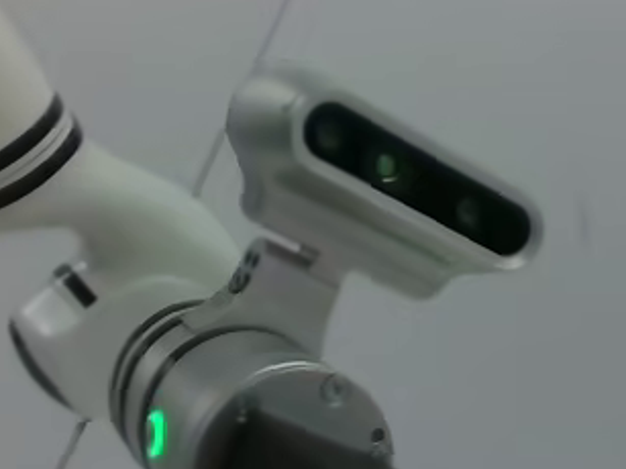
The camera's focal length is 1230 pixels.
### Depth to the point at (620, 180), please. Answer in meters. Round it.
0.88 meters or so.

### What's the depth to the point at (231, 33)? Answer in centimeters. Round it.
Close to 81 centimeters.

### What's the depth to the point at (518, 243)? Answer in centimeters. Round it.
Somewhere near 37 centimeters.

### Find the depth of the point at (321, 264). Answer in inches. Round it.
That's 15 inches.

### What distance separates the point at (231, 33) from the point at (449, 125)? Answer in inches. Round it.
Best guess: 6 inches.

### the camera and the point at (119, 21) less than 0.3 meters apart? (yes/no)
no

